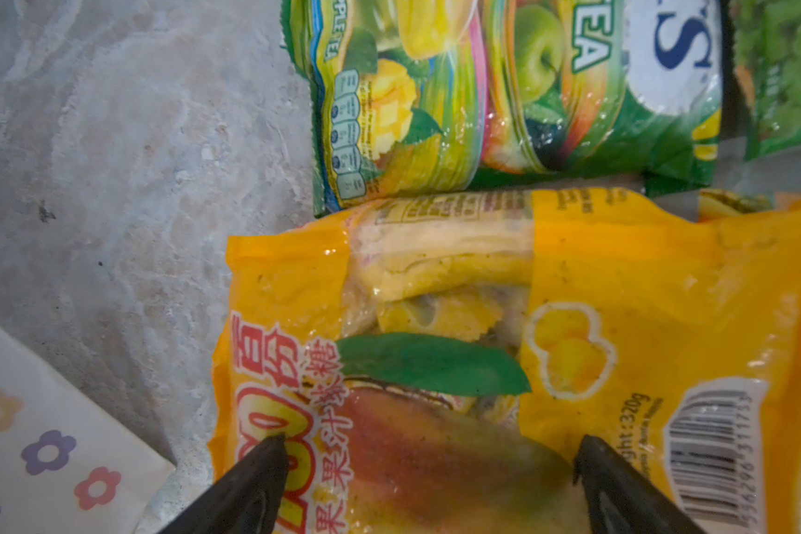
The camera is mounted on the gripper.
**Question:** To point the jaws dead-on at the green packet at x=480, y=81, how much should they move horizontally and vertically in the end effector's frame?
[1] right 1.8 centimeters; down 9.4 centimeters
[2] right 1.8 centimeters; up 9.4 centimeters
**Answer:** [2]

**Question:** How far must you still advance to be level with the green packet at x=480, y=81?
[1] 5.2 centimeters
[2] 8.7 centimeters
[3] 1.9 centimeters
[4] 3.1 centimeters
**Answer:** [1]

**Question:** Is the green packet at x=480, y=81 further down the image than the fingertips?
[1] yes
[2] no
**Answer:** [2]

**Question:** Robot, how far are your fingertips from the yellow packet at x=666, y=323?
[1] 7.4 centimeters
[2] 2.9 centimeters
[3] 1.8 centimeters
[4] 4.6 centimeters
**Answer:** [1]

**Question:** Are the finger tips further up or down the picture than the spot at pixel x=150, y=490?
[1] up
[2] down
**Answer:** [1]

